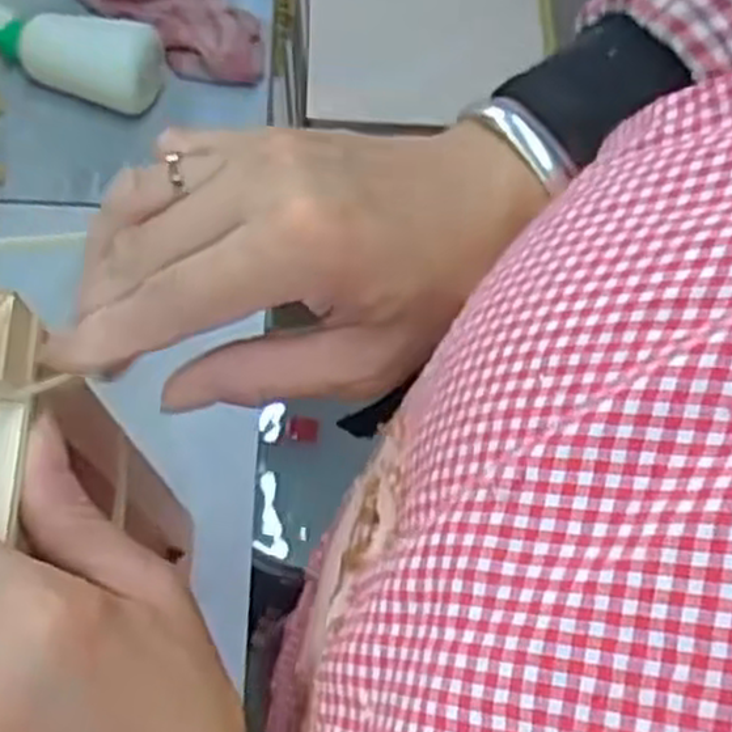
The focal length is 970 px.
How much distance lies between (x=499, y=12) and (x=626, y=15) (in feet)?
1.685

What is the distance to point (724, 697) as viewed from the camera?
0.136 meters

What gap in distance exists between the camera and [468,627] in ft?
0.543

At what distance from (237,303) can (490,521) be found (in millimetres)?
117

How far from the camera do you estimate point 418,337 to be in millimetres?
287

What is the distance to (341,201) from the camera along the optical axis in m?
0.258

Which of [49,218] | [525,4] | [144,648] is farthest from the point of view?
[525,4]

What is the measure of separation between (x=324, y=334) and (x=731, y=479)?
15.6cm

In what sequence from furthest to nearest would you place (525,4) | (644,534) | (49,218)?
(525,4) > (49,218) > (644,534)

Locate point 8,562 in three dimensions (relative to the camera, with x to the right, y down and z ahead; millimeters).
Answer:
(-90, 50, 239)

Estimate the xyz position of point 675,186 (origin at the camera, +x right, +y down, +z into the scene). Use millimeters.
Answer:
(60, -35, 194)

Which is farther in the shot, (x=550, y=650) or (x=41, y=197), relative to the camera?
(x=41, y=197)

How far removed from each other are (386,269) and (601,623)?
0.135 m

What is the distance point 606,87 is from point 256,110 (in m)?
0.520

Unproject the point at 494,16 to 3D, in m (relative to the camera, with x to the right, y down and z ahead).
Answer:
(0.102, -0.281, 0.788)

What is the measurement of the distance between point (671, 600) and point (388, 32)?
2.267 ft

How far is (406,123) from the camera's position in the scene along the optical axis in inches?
29.99

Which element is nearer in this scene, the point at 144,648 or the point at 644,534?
the point at 644,534

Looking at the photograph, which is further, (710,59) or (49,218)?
(49,218)

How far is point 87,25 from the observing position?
0.705m

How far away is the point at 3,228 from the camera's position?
702mm

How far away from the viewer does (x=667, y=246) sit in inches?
7.21

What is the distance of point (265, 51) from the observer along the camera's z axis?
0.766 metres
